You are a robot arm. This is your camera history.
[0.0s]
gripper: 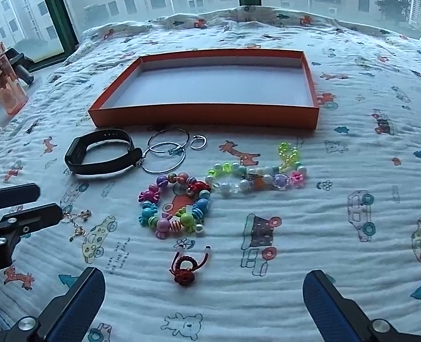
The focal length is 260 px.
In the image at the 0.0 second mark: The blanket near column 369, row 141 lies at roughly 25.8 centimetres from the camera.
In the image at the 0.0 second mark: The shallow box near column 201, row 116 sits 30.2 centimetres from the camera.
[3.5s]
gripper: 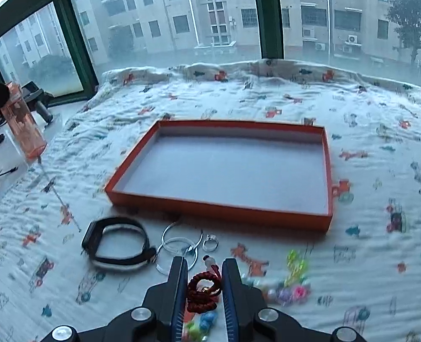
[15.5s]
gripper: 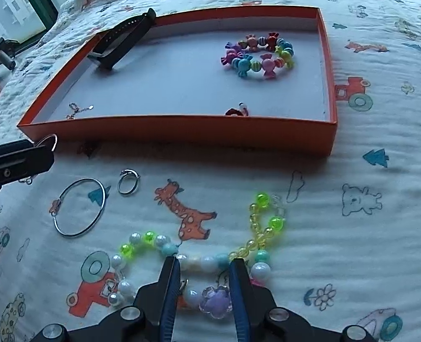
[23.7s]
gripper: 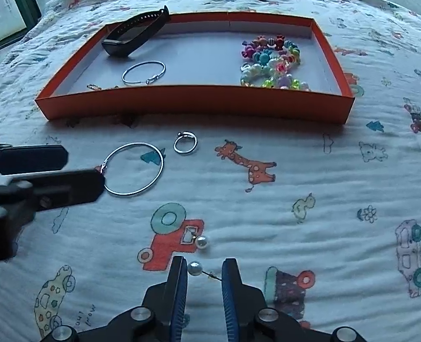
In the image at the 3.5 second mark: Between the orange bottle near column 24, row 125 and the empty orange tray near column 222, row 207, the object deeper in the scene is the orange bottle.
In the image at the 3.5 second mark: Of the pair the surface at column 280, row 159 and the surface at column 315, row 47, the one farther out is the surface at column 315, row 47.
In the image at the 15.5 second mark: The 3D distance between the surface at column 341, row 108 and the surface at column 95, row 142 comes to 20.3 centimetres.
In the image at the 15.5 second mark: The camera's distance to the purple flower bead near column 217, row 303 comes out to 11.4 centimetres.
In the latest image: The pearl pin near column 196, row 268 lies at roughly 13.2 centimetres from the camera.
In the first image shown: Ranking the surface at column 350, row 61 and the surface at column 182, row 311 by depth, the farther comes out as the surface at column 350, row 61.
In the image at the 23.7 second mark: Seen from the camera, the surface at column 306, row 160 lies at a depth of 17.8 centimetres.
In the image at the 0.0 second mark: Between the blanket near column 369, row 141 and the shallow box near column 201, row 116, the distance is 20.1 centimetres.
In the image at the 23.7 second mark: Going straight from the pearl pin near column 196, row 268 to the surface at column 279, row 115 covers 13.8 centimetres.
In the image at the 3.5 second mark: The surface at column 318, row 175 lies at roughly 34.2 centimetres from the camera.
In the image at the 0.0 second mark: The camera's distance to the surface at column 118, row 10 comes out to 65.5 centimetres.
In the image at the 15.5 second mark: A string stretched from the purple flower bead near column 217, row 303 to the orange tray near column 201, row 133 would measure 10.2 centimetres.
